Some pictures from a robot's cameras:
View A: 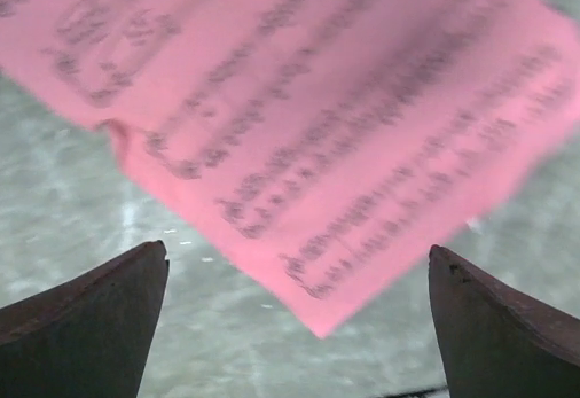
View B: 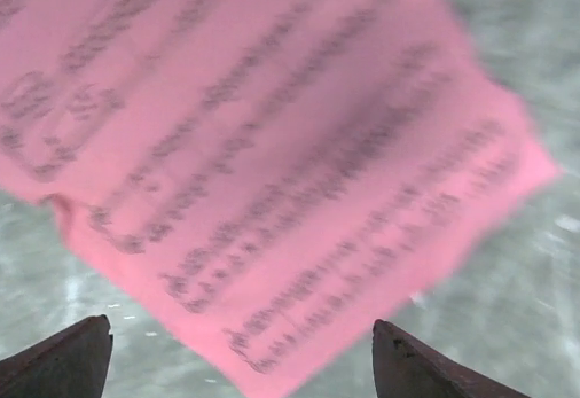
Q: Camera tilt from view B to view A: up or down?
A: down
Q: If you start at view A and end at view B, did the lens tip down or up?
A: up
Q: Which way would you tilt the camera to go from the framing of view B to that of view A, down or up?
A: down
